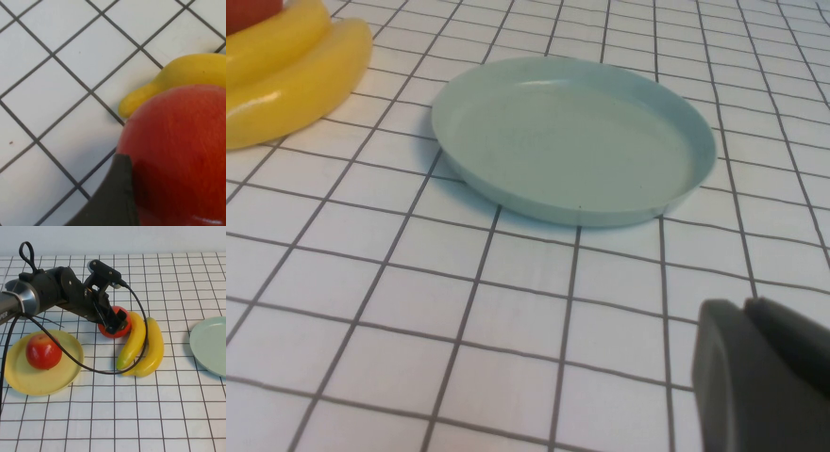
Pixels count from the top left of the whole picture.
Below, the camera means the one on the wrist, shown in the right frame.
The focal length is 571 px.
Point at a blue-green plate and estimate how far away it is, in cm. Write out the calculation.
Pixel: (570, 142)
Edges: (431, 114), (711, 170)
Apparent span = √((711 - 431)² + (170 - 114)²) = 286 px
Physical span ≈ 18.8 cm
Depth = focal length × physical span / apparent span = 571 × 18.8 / 286 = 37.5 cm
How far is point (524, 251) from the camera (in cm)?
32.7
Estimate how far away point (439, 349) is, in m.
0.269
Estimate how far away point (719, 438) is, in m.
0.105
